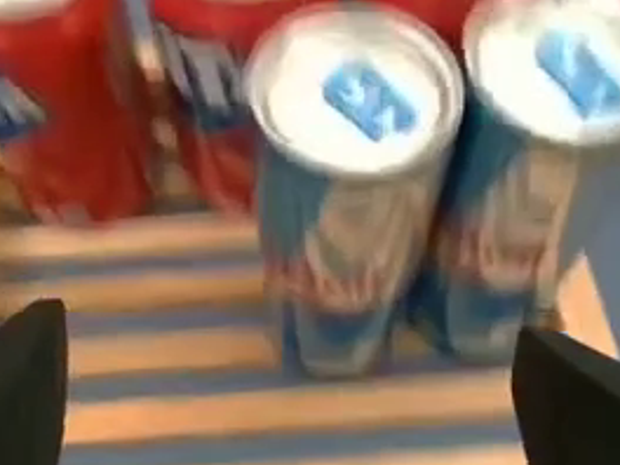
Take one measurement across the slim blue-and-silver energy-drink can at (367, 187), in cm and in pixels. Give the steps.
Real size ≈ 4.7 cm
Opposite edges: (257, 198), (440, 181)
Size in pixels = √((440 − 257)² + (198 − 181)²) = 184 px
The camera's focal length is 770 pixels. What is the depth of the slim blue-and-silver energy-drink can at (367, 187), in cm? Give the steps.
Distance = focal length × real size / size in pixels = 770 × 4.7 / 184 = 19.7 cm
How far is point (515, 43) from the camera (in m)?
0.191
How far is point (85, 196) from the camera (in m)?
0.304
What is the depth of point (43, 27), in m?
0.230
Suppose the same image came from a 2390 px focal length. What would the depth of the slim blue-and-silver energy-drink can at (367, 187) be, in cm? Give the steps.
Distance = focal length × real size / size in pixels = 2390 × 4.7 / 184 = 61.0 cm
